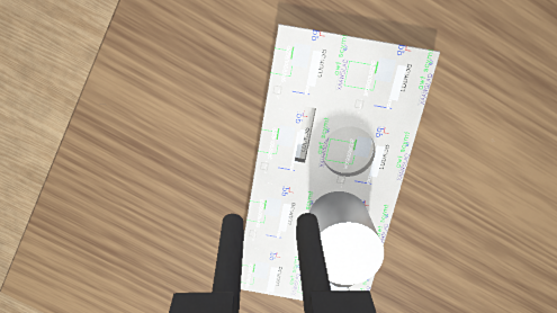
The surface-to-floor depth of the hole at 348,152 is 7 millimeters.
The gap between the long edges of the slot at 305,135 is 8 millimeters.
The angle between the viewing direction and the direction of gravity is 20°.
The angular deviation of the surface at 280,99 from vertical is 90°.
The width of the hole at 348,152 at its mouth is 36 millimeters.
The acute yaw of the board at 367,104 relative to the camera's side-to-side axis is 80°.
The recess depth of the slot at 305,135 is 8 millimeters.
